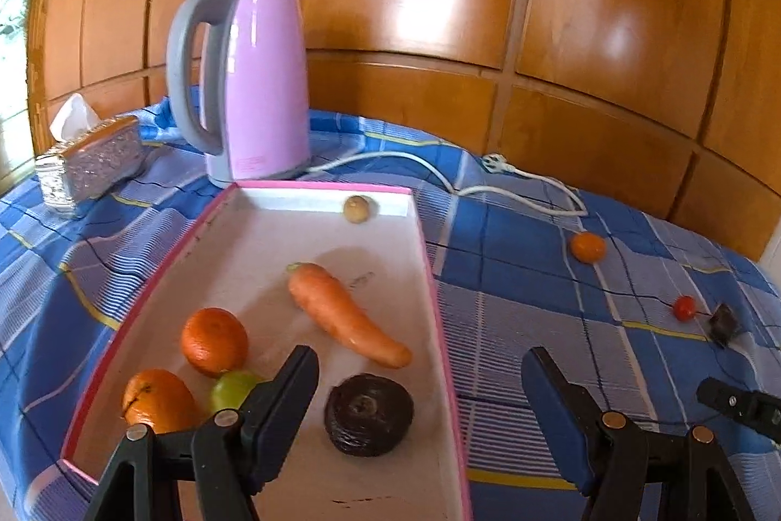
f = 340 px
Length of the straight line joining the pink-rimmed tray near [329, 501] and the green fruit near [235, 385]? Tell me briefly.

~6.8 centimetres

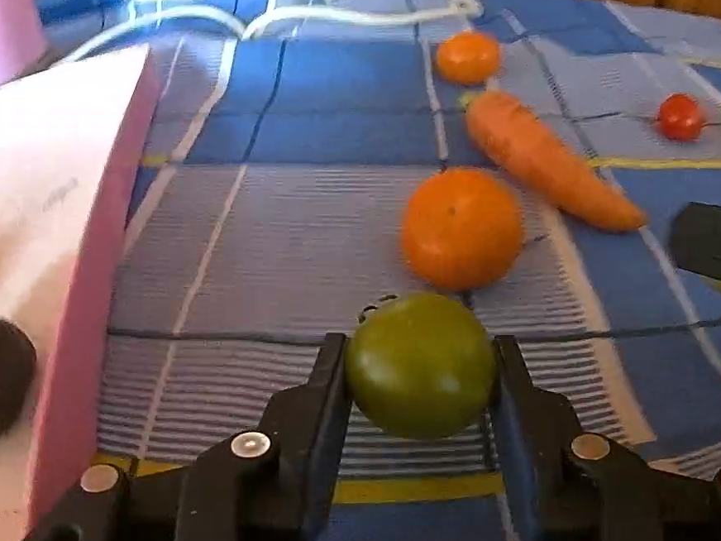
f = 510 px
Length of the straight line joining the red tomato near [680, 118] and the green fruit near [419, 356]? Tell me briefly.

~23.2 centimetres

